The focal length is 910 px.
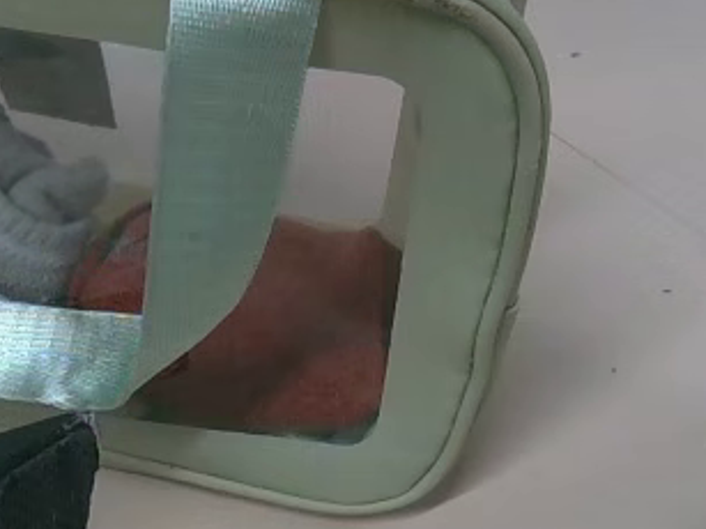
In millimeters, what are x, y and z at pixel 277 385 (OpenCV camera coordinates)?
(-19, 31, 233)

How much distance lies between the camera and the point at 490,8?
0.519 feet

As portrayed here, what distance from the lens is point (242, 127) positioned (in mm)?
167

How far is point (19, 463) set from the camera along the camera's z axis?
0.08 meters

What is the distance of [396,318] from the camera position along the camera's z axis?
20.4 cm

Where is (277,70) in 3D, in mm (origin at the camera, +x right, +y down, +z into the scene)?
(-13, -33, 161)

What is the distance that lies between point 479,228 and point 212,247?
5.4 cm

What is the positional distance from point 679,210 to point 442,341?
0.583 feet

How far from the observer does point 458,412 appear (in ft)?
0.72

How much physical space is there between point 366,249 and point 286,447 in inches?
2.17

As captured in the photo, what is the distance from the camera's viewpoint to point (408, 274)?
19.7 centimetres

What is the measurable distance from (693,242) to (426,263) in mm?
174

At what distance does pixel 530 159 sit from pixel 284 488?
11.0 centimetres

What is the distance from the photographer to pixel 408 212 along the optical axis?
0.19m

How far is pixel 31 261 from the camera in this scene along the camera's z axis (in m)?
0.24

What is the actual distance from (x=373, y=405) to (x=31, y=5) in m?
0.12

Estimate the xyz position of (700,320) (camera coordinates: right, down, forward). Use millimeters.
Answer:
(114, 19, 301)

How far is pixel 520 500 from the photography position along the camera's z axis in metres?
0.24
